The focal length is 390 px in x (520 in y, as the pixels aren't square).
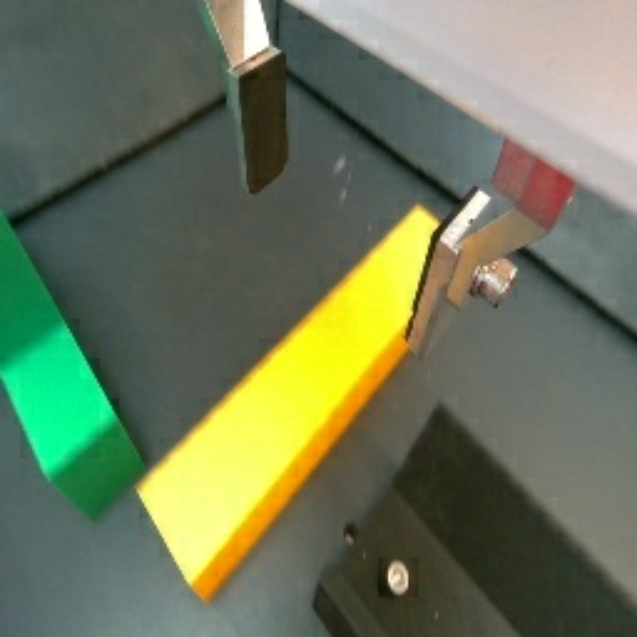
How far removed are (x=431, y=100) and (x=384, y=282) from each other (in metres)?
0.151

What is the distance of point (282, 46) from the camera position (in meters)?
0.380

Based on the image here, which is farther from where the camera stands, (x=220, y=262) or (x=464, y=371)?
(x=220, y=262)

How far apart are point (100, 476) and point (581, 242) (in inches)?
12.21

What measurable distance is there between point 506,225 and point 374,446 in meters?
0.135

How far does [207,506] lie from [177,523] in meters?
0.012

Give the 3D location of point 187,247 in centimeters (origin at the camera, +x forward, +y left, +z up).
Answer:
(27.3, 8.6, 3.9)

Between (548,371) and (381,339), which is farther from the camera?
(548,371)

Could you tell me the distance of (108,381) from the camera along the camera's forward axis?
8.73 inches

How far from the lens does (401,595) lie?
17.3 cm

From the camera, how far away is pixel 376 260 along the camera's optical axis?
0.227m

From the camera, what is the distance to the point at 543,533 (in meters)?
0.163

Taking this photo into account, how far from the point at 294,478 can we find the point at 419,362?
9.9 centimetres

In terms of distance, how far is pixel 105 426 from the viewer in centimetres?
16.3

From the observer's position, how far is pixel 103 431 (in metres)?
0.164

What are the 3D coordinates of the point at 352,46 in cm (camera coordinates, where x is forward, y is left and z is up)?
(33.0, -3.5, 17.6)

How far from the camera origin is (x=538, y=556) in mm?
164

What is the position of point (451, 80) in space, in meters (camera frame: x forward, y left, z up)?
(0.065, -0.024, 0.030)

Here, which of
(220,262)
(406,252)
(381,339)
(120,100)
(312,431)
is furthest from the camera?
(120,100)

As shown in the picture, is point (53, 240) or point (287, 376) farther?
point (53, 240)

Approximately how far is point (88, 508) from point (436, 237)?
17.7cm

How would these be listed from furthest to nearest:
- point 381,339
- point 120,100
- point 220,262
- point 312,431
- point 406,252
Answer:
point 120,100, point 220,262, point 406,252, point 381,339, point 312,431

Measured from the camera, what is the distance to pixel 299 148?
0.334m
